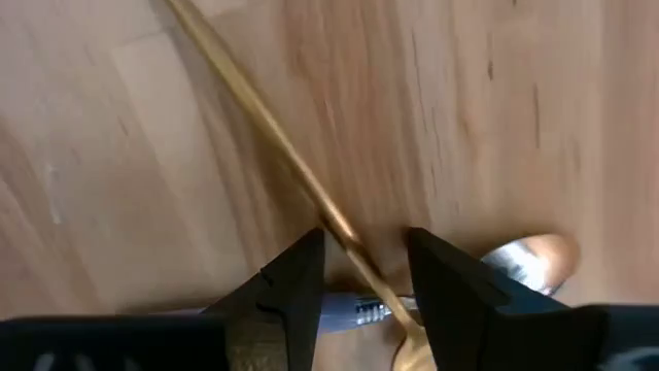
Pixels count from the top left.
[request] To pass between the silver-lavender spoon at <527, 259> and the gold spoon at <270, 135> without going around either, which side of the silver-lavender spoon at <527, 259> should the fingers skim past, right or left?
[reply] Left
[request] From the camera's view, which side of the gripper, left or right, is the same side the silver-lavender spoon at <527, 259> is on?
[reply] Right
